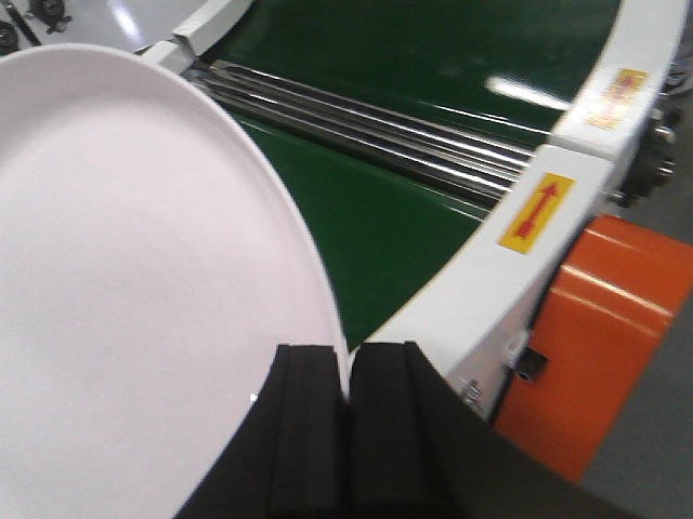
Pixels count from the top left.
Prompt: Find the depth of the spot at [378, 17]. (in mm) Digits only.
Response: 713

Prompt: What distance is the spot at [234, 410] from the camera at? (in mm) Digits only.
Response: 153

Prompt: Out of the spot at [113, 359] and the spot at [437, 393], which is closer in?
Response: spot at [437, 393]

